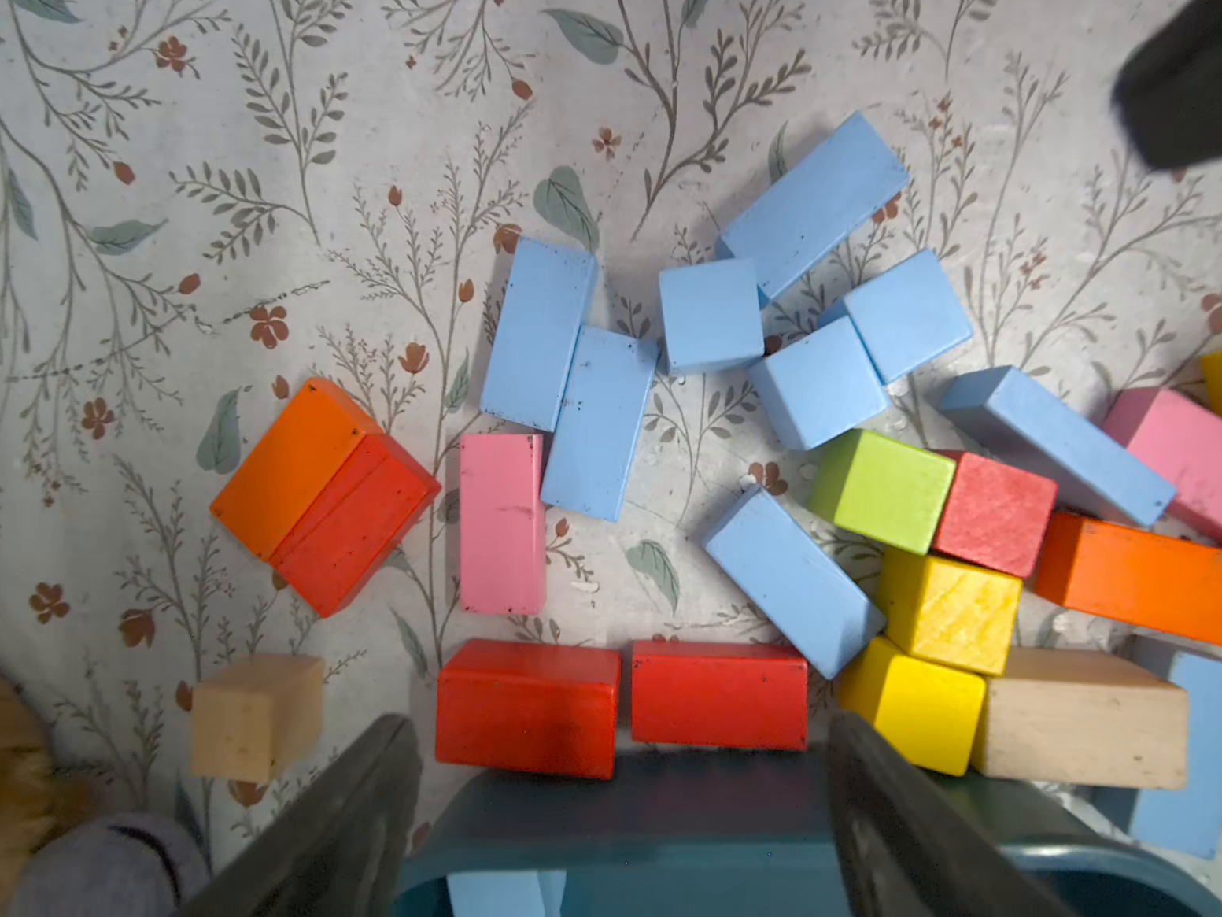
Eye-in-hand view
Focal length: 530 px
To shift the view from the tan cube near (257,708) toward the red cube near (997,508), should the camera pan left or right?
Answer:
right
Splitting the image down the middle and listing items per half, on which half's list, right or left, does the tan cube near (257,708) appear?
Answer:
left
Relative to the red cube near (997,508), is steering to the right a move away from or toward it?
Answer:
toward
